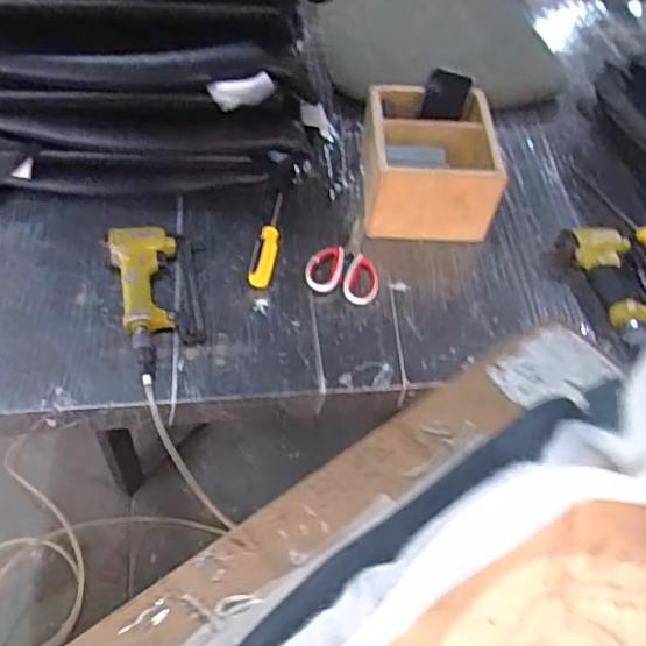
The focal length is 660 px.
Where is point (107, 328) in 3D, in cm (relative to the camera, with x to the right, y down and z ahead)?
(-31.0, 0.8, 93.9)

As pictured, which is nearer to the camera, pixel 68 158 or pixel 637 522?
pixel 637 522

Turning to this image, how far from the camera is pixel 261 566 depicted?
1.508 feet

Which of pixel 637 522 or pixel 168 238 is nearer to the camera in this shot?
pixel 637 522

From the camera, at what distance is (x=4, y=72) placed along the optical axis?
2.929ft

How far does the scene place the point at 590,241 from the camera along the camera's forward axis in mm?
1100

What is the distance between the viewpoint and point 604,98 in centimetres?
127.5

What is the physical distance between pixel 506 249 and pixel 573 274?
0.12 meters

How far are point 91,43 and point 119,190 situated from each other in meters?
0.27

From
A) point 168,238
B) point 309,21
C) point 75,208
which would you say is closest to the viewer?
point 168,238

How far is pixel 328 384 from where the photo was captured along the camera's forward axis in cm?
91.5

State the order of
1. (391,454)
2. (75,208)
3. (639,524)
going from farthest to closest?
1. (75,208)
2. (391,454)
3. (639,524)

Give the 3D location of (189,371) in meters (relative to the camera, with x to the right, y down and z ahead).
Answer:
(-0.187, 0.068, 0.914)

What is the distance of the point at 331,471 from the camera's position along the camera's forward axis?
19.91 inches

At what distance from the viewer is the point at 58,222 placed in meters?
1.10

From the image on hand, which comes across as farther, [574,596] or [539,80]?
[539,80]

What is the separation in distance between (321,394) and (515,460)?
51.2 cm

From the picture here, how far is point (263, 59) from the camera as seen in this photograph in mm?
942

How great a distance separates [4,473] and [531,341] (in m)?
1.43

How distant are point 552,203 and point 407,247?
0.980ft

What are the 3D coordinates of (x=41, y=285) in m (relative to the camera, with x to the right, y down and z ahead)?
(-0.430, -0.057, 0.993)

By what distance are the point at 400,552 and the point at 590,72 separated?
1369mm

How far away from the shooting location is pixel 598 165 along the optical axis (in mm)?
1366
